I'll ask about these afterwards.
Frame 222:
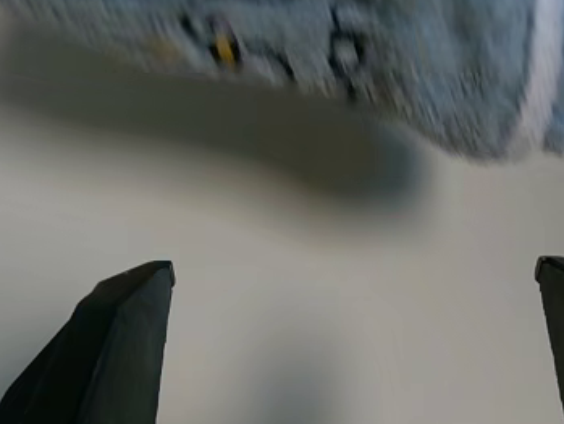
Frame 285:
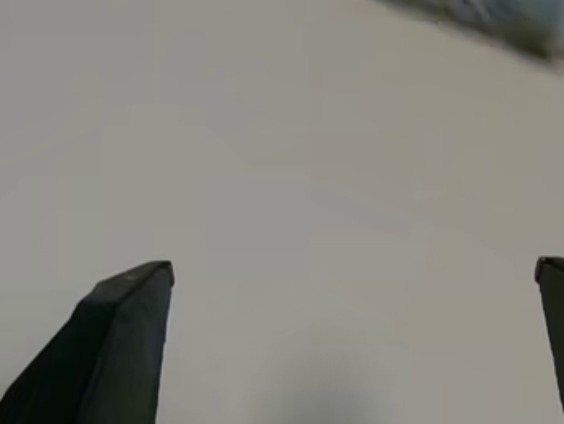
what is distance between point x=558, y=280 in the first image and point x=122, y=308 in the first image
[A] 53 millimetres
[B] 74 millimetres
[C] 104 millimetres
B

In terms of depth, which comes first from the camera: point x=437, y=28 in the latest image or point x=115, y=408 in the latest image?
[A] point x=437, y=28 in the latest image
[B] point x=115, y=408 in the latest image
B

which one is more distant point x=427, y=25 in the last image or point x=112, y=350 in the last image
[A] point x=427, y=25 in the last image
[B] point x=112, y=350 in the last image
A

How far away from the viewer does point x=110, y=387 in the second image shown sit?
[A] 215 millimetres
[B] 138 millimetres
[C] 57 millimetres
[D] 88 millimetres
D

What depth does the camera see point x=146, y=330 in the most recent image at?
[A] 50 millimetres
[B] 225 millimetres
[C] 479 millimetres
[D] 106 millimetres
D

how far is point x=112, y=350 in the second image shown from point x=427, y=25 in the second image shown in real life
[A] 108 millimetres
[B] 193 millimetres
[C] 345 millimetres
C

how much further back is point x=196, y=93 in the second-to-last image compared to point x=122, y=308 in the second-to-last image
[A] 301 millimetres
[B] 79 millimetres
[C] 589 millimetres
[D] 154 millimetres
D

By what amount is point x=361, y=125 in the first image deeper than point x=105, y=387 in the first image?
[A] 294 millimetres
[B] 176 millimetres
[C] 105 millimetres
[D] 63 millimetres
B

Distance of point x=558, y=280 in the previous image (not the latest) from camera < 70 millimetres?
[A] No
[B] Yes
A

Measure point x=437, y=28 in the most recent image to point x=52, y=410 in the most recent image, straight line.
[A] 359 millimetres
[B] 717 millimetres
A

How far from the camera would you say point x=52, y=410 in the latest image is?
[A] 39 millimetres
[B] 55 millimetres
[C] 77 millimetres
C

